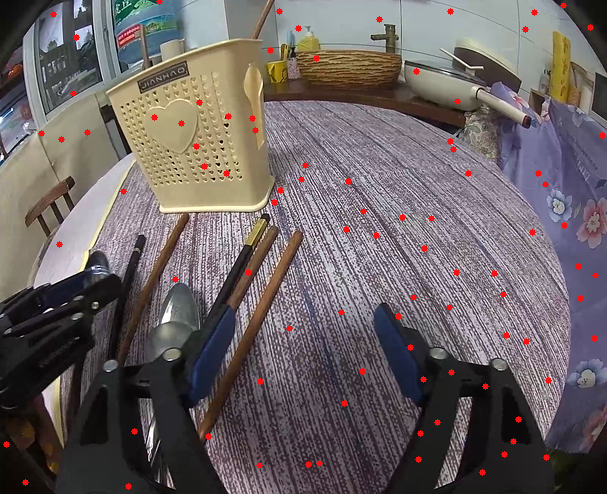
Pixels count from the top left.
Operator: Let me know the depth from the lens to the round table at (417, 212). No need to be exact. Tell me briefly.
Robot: Looks like 20 centimeters.
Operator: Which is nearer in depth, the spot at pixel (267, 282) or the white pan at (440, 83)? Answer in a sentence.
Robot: The spot at pixel (267, 282) is closest.
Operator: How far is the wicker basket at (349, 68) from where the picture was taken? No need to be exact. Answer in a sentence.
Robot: Its depth is about 54 centimeters.
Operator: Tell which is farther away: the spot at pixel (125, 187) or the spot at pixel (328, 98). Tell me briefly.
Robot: The spot at pixel (328, 98), by depth.
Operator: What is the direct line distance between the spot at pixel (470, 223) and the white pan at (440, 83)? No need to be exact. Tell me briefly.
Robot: Approximately 54 centimeters.
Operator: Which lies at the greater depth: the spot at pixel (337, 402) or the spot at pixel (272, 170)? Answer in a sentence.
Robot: It's the spot at pixel (272, 170).
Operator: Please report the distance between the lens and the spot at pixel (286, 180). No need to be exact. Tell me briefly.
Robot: Roughly 25 centimeters from the viewpoint.
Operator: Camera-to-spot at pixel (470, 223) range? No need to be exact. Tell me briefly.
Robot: About 19 centimeters from the camera.
